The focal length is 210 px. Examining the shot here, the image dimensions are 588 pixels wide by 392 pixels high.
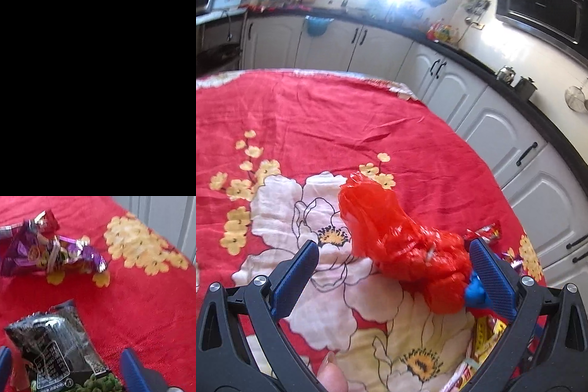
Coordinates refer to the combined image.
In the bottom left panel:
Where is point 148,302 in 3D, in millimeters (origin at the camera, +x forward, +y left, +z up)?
(150, -37, -6)

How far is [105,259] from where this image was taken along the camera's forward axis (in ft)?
0.599

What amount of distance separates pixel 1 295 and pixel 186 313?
14.7cm

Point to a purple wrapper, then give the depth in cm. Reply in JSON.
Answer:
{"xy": [48, 253], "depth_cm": 16.2}

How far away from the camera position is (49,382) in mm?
97

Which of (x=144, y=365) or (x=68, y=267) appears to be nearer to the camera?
(x=144, y=365)

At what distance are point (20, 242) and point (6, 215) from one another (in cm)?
12.7

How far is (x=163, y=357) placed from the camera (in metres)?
0.123

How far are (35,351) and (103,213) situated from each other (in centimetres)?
17.7

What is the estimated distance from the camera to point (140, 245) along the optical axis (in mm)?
182

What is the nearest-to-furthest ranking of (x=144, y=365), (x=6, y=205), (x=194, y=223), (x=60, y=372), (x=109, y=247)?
(x=60, y=372)
(x=144, y=365)
(x=109, y=247)
(x=6, y=205)
(x=194, y=223)

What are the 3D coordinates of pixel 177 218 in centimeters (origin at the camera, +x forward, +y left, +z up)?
(70.7, -30.9, 28.2)

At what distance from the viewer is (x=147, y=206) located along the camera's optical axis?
2.847 feet

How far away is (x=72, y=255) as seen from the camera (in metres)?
0.167

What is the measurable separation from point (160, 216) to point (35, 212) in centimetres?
69.1

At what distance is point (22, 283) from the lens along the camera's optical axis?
0.555 ft

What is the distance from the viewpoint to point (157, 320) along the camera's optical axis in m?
0.140

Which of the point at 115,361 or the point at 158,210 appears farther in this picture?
the point at 158,210
